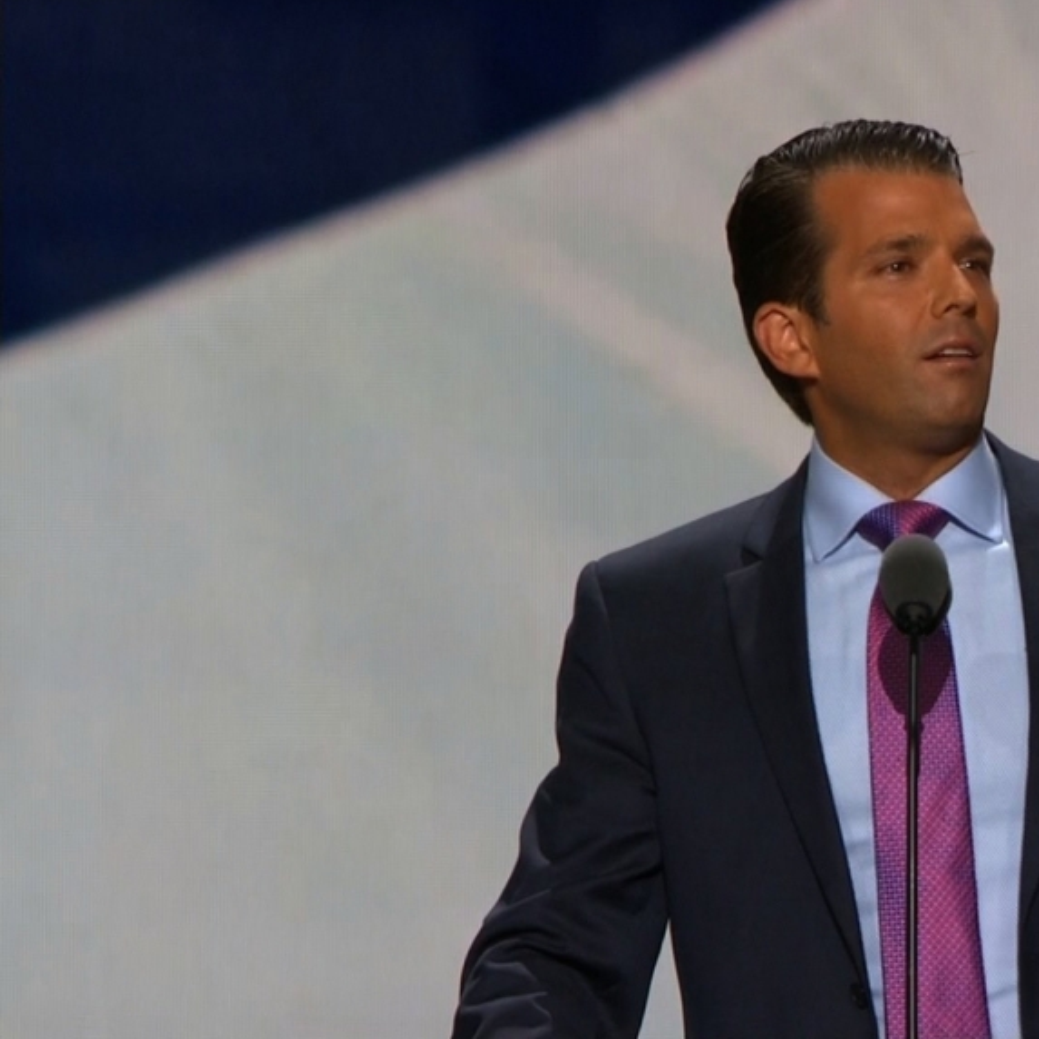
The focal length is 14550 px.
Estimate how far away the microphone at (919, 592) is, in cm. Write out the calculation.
Opposite edges: (914, 534), (914, 638)
Actual size parallel to the image plane ≈ 6.2 cm
Apparent size = 638 - 534 = 104 px
Distance from the camera = focal length × actual size / apparent size = 14550 × 6.2 / 104 = 867.4 cm
